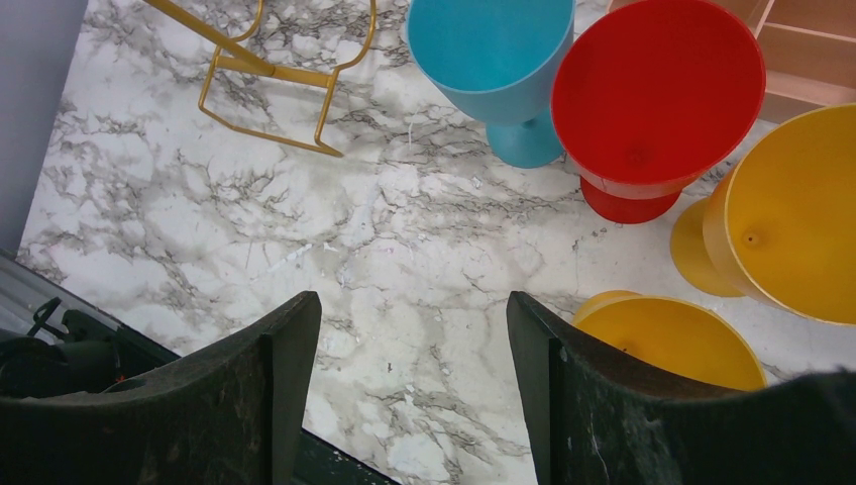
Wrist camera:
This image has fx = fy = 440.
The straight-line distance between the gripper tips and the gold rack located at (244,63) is 37.6 centimetres.
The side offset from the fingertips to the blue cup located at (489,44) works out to 4.2 centimetres right.
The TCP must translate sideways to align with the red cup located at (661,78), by 12.0 centimetres right.
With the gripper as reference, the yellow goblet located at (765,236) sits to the right.
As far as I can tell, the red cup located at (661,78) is 21.4 centimetres from the camera.
